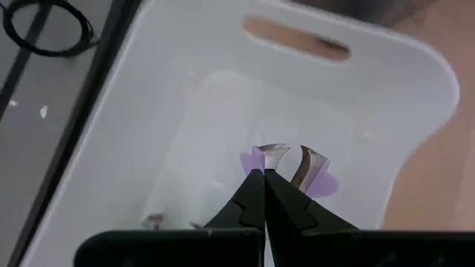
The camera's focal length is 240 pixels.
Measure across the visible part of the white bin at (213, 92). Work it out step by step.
True size ≈ 14.6 cm
Opposite edges: (82, 136), (457, 90)
Size in the image = √((457 − 82)² + (136 − 90)²) = 378 px
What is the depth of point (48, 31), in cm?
114.8
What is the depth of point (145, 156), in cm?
14.2
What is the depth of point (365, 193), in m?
0.160
